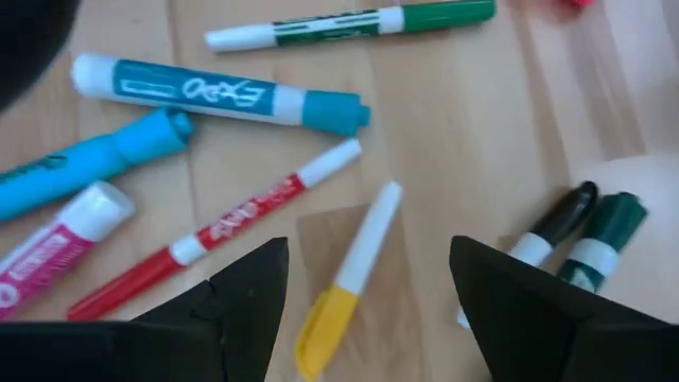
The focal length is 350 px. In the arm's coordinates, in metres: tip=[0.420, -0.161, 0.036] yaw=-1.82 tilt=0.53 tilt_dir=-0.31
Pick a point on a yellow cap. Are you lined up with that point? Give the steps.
Yellow cap: pixel (328, 327)
Where the gripper would land: (363, 255)
Gap right in the image ≈ -0.014 m
Gap up in the image ≈ -0.029 m
Image right, in the arm's axes = (cos(yaw), sin(yaw)) = (cos(-1.82), sin(-1.82)) = (-0.247, -0.969)
Image up, in the arm's axes = (-sin(yaw), cos(yaw)) = (0.969, -0.247)
Move = gap right · image right + gap up · image up = -0.014 · (-0.247, -0.969) + (-0.029) · (0.969, -0.247) = (-0.025, 0.021) m
Goal = tip + move = (0.420, -0.161) + (-0.025, 0.021) = (0.395, -0.140) m
Distance to move = √((-0.025)² + 0.021²) = 0.033 m
Lined up (within 0.02 m)? 0.033 ≥ 0.02, so no
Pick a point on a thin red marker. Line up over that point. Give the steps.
Thin red marker: pixel (228, 225)
Where the gripper would land: (363, 255)
Gap right in the image ≈ -0.056 m
Gap up in the image ≈ 0.012 m
Image right, in the arm's axes = (cos(yaw), sin(yaw)) = (cos(-1.82), sin(-1.82)) = (-0.247, -0.969)
Image up, in the arm's axes = (-sin(yaw), cos(yaw)) = (0.969, -0.247)
Move = gap right · image right + gap up · image up = -0.056 · (-0.247, -0.969) + 0.012 · (0.969, -0.247) = (0.025, 0.051) m
Goal = tip + move = (0.420, -0.161) + (0.025, 0.051) = (0.445, -0.110) m
Distance to move = √(0.025² + 0.051²) = 0.057 m
Lined up already (within 0.02 m)? 0.057 ≥ 0.02, so no
